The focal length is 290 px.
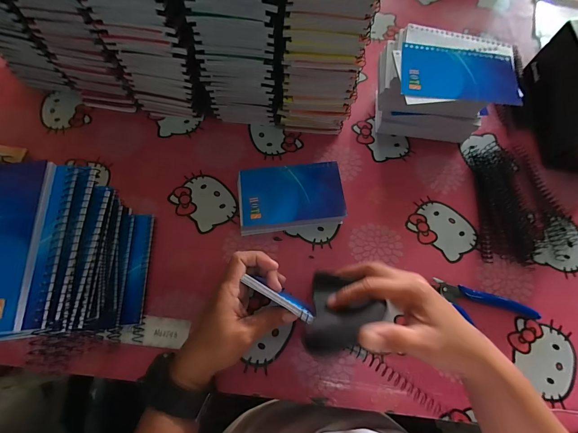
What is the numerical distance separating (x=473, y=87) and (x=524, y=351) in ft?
1.004

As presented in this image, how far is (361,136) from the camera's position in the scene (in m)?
0.436

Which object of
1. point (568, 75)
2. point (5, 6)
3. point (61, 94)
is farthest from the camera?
point (61, 94)

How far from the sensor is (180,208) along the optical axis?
0.383m

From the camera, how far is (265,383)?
0.308 m

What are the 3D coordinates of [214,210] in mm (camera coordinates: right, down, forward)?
(-99, -8, 384)

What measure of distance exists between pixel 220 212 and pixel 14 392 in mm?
1247

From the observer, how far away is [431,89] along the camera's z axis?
12.73 inches

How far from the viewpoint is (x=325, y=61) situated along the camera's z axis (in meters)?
0.335

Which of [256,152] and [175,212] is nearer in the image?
[175,212]

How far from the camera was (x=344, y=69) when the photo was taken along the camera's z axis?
340 millimetres

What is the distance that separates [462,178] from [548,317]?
0.651 feet

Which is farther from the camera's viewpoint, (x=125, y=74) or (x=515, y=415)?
(x=125, y=74)

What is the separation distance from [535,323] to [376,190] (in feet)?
0.792

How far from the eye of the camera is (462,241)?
0.378m

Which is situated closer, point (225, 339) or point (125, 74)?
point (225, 339)

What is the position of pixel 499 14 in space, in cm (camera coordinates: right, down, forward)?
(41.6, -40.0, 57.1)

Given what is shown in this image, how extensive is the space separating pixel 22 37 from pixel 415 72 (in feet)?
1.621

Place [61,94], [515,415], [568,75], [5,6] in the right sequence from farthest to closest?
[61,94] → [568,75] → [5,6] → [515,415]

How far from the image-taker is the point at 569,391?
0.315 m

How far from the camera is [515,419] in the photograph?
0.743 feet

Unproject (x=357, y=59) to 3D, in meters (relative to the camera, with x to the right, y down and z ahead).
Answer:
(0.078, -0.179, 0.330)

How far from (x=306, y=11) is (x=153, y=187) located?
282mm
